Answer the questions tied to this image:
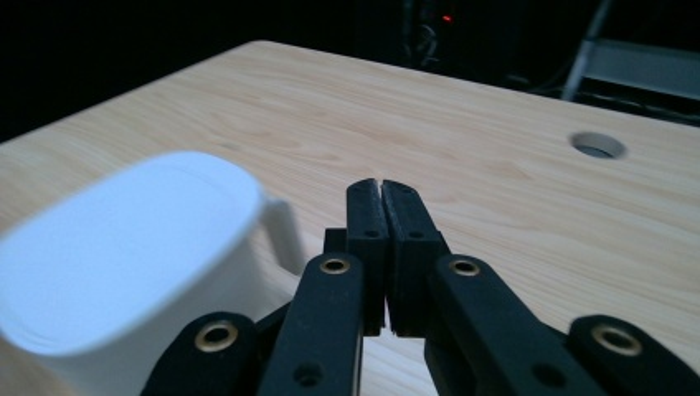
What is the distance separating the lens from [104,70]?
2.411ft

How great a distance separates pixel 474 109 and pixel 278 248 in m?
0.311

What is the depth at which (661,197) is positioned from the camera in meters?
0.299

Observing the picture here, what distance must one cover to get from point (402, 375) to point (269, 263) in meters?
0.119

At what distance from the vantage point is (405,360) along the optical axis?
0.206 metres

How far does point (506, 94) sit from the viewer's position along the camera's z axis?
444 mm

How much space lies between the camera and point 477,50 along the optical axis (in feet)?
5.283

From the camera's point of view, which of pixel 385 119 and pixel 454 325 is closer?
pixel 454 325

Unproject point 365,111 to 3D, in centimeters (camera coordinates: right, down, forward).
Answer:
(1.9, -10.2, 42.4)

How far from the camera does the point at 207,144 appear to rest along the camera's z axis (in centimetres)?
38.4

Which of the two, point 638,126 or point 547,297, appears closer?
point 547,297

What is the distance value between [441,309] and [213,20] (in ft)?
3.452

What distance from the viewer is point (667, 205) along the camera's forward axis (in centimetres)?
29.1

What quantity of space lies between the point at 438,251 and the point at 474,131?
33.9 cm

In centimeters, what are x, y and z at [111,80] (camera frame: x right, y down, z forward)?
(-50.2, -24.9, 75.2)

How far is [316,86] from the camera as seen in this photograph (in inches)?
18.88

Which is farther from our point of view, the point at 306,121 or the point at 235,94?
the point at 235,94
